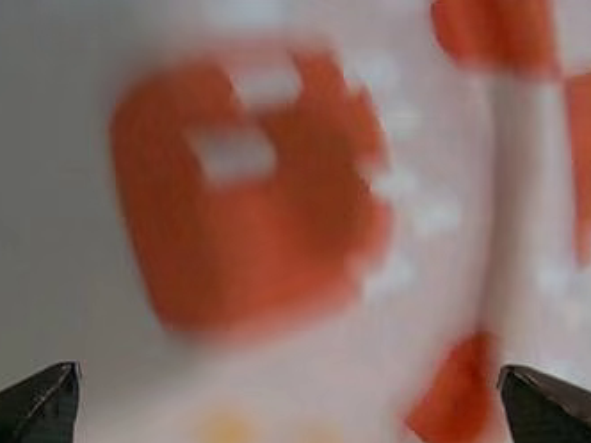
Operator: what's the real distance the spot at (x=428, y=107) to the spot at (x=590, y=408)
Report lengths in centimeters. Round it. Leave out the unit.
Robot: 8
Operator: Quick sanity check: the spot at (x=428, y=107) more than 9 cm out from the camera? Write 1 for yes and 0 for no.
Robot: 1
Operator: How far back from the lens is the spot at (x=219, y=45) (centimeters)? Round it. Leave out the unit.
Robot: 13
